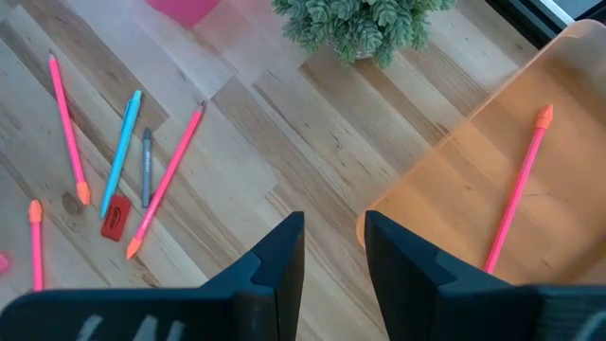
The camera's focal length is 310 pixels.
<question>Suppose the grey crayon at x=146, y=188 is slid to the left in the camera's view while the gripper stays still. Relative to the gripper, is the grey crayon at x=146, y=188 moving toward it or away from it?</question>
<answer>away from it</answer>
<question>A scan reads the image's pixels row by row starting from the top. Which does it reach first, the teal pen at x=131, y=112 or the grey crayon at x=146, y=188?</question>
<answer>the teal pen</answer>
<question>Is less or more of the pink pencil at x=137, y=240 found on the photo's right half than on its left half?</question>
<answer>less</answer>
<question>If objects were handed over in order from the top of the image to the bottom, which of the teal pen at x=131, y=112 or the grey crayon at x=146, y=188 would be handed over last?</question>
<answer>the grey crayon</answer>
